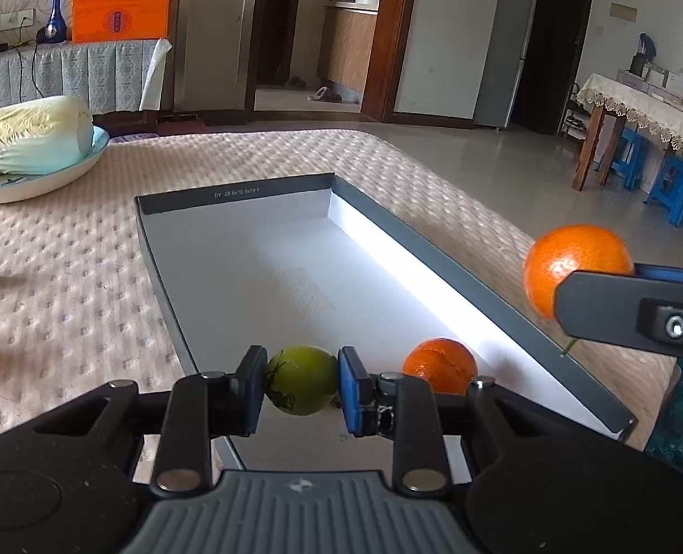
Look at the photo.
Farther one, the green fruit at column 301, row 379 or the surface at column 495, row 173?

Farther: the surface at column 495, row 173

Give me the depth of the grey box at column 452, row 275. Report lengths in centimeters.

26.2 centimeters.

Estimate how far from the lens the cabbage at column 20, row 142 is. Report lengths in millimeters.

Maybe 302 millimeters.

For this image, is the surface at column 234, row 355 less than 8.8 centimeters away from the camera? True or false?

false

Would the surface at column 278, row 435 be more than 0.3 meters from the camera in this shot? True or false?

false

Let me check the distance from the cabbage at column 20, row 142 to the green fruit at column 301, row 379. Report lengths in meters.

Just about 0.383 meters.

